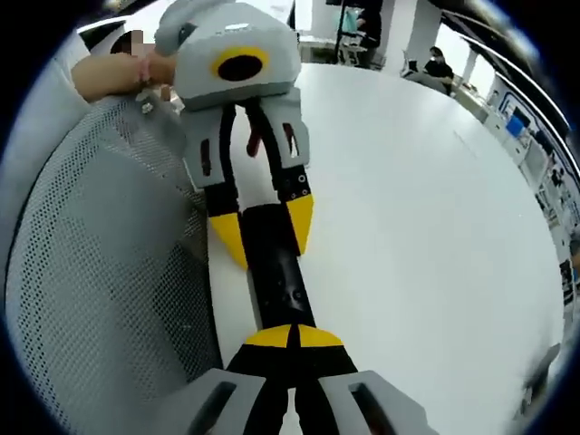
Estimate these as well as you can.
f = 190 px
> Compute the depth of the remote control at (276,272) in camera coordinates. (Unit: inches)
Estimated at 5.6 inches.
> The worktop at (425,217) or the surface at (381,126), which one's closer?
The worktop at (425,217), I think.
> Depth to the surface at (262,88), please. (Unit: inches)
The surface at (262,88) sits about 3.9 inches away.
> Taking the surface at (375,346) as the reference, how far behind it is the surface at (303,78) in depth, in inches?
That's about 10.1 inches.
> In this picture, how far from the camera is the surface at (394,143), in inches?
Depth: 9.7 inches.
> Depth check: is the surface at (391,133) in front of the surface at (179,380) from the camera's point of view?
Nope.
